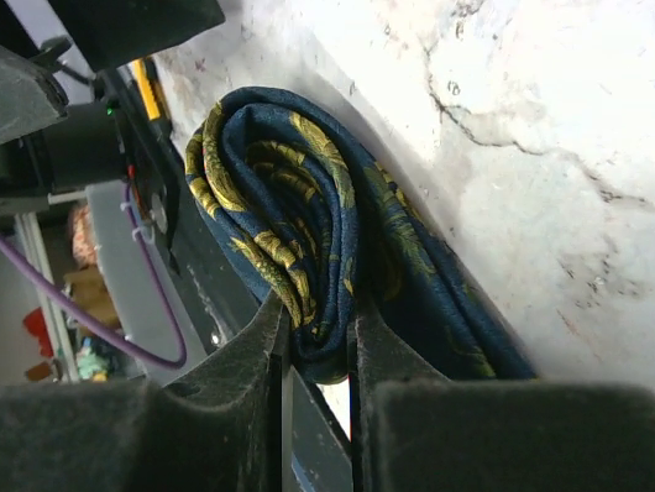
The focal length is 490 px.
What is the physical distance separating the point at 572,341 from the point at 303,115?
93mm

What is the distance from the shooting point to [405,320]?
0.131m

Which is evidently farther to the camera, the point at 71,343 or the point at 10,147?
the point at 71,343

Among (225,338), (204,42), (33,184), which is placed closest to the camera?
(204,42)

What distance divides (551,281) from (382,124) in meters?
0.062

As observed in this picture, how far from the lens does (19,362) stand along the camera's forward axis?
2340 mm

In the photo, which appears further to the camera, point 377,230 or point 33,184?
point 33,184

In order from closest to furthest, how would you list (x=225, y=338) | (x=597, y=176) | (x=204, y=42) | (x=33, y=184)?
(x=597, y=176)
(x=204, y=42)
(x=225, y=338)
(x=33, y=184)

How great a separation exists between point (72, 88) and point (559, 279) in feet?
1.540

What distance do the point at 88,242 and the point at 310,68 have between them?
2.706 m

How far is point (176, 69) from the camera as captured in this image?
0.269 metres

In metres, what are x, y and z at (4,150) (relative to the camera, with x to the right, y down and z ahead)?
(-0.211, -0.063, 0.321)

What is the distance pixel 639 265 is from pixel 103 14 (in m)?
0.205

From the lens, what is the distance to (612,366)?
9.4 cm

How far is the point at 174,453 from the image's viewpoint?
0.044 metres

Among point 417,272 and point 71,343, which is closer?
point 417,272

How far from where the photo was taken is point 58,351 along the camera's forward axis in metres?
2.241

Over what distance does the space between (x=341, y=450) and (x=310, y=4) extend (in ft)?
0.597

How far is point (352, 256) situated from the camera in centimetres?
12.1

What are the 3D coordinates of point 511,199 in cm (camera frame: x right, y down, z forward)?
(4.0, -1.0, 10.4)

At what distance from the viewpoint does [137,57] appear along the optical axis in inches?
7.90

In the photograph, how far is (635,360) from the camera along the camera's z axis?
89 mm

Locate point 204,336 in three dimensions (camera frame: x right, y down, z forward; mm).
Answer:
(-90, 67, 363)
